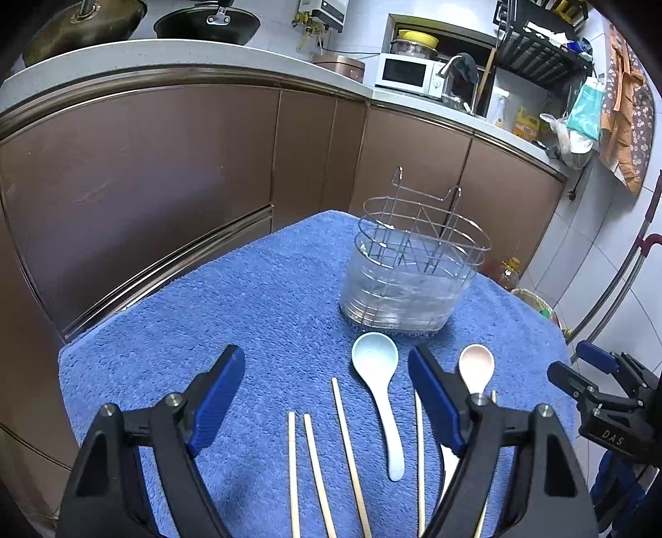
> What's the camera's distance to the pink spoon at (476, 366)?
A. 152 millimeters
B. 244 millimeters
B
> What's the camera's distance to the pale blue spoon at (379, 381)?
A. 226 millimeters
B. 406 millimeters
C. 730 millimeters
A
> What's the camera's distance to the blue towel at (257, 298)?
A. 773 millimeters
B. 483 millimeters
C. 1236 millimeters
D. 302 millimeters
D
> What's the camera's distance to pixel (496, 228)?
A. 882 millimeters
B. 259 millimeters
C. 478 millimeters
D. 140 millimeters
A
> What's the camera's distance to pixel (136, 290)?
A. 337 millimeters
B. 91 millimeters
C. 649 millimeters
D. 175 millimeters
A
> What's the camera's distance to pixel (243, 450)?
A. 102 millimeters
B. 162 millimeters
B
